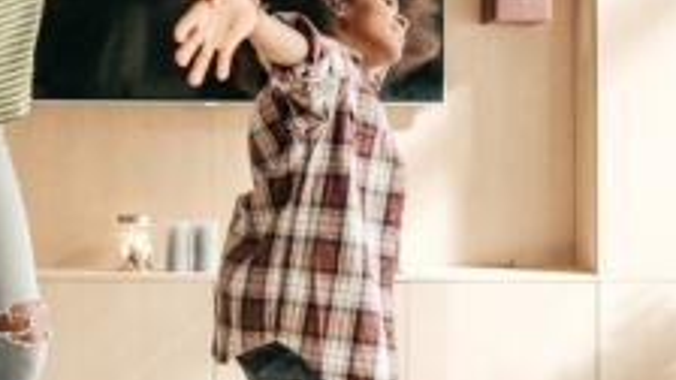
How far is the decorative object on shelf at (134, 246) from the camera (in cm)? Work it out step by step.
Edges: (132, 213), (137, 271)
Real span ≈ 16.9 cm
Span in the image = √((137 − 132)² + (271 − 213)²) = 58 px
Focal length ≈ 1590 px
Distance = focal length × real span / span in the image = 1590 × 16.9 / 58 = 463.3 cm
